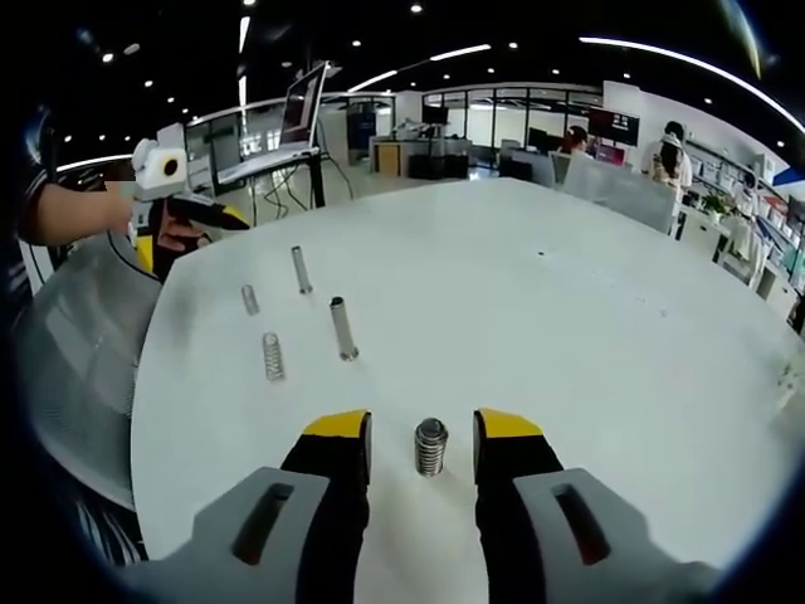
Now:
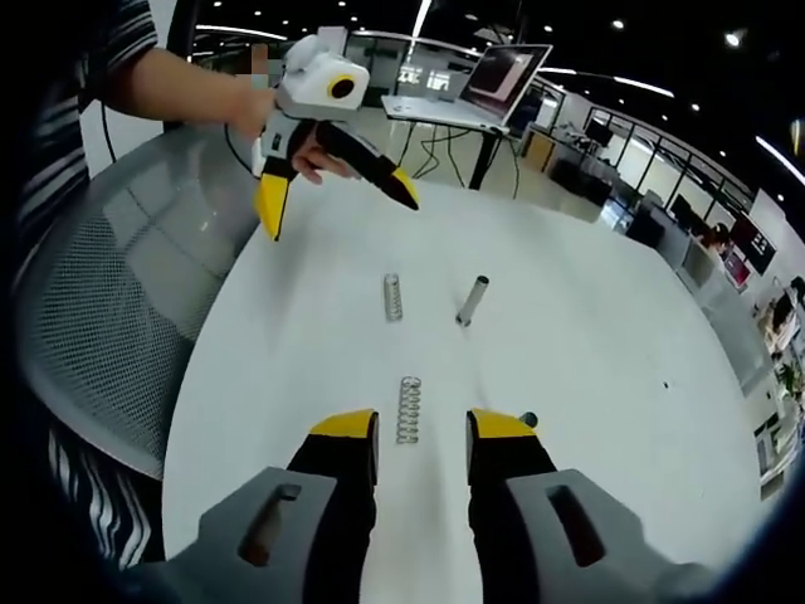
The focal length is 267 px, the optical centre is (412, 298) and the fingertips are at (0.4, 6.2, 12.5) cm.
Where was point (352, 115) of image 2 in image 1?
[185, 185]
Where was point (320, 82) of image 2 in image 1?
[155, 169]
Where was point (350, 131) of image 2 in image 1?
[187, 197]
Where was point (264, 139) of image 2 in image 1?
[133, 221]
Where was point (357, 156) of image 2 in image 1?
[199, 213]
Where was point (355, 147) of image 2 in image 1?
[194, 207]
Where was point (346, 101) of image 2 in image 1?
[176, 175]
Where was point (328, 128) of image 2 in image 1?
[173, 201]
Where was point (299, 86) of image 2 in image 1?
[144, 177]
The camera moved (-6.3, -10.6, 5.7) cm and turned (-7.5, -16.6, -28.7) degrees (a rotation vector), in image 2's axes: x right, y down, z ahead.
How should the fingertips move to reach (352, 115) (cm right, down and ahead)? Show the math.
Same point in image 1: (185, 185)
Lens distortion: too large to triangulate
Depth ≈ 21.6 cm
Right of the camera ≈ -5.9 cm
Down from the camera ≈ -18.2 cm
Offset = (right, down, depth) − fingertips = (-5.9, -18.2, 21.6) − (0.4, 6.2, 12.5) = (-6.3, -24.4, 9.1) cm
Between the fingers? no
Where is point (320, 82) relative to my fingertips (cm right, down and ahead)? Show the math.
Same point in image 1: (155, 169)
Lens distortion: too large to triangulate
Depth ≈ 16.0 cm
Right of the camera ≈ -7.7 cm
Down from the camera ≈ -18.2 cm
Offset = (right, down, depth) − fingertips = (-7.7, -18.2, 16.0) − (0.4, 6.2, 12.5) = (-8.1, -24.4, 3.5) cm
Between the fingers? no
